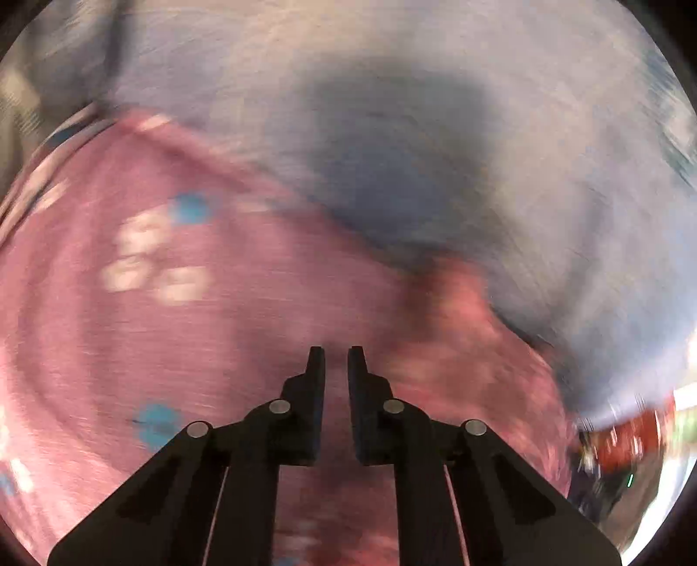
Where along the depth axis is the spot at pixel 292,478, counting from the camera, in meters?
0.091 m
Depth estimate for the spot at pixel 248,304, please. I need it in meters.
0.112 m
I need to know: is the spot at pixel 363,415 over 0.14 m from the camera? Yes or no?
no
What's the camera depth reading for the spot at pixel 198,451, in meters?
0.054 m
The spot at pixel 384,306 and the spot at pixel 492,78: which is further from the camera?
the spot at pixel 384,306
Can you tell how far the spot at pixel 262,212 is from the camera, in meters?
0.125 m
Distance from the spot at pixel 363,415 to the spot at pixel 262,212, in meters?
0.101 m
